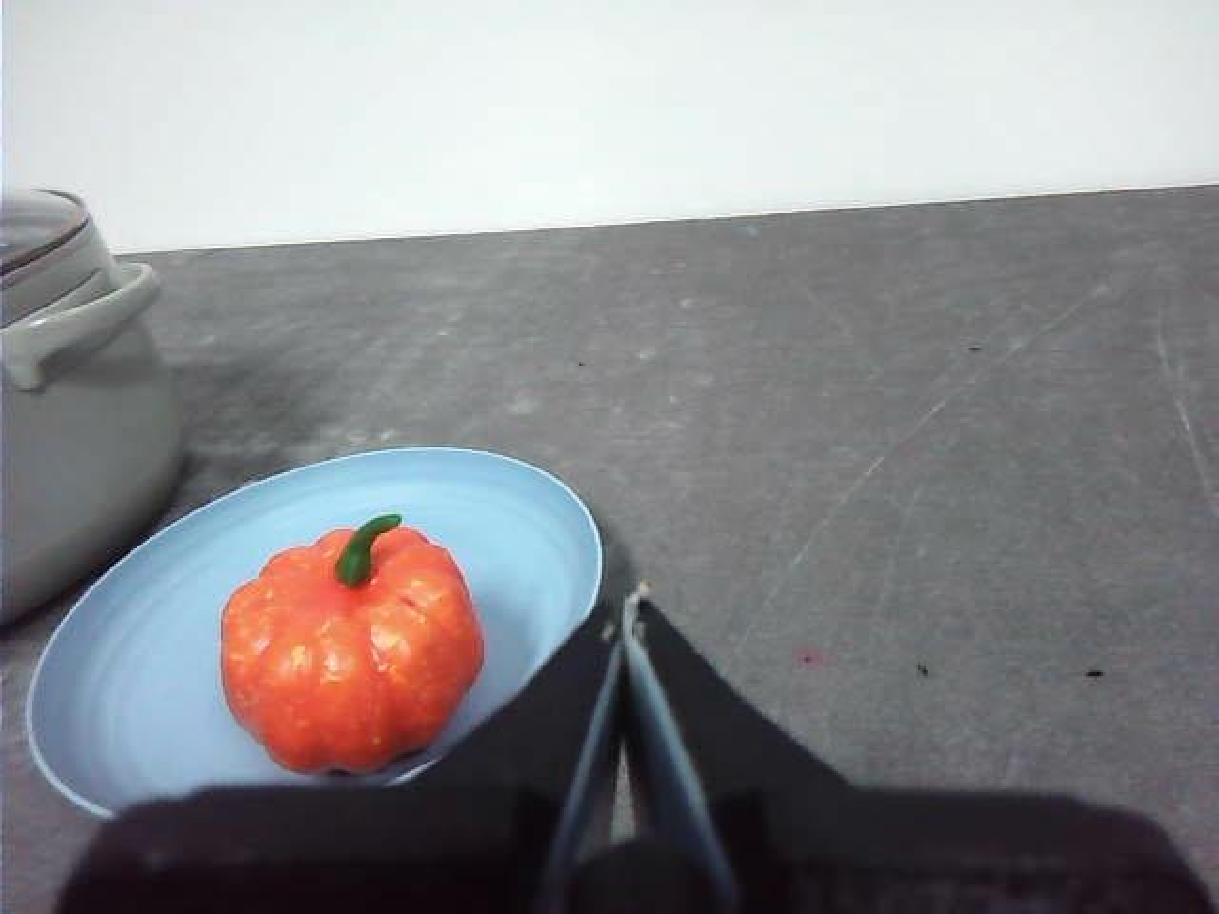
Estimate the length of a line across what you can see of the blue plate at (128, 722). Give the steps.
Real size ≈ 19.5 cm
Edge pixels: (43, 655), (596, 593)
Size in pixels = √((596 - 43)² + (655 - 593)²) = 556 px
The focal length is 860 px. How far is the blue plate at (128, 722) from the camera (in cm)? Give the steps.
Distance = focal length · real size / size in pixels = 860 · 19.5 / 556 = 30.2 cm
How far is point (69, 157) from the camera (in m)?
0.81
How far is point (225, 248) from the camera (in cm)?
83.0
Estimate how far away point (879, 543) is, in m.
0.34
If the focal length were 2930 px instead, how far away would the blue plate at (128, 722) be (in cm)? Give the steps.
Distance = focal length · real size / size in pixels = 2930 · 19.5 / 556 = 102.8 cm
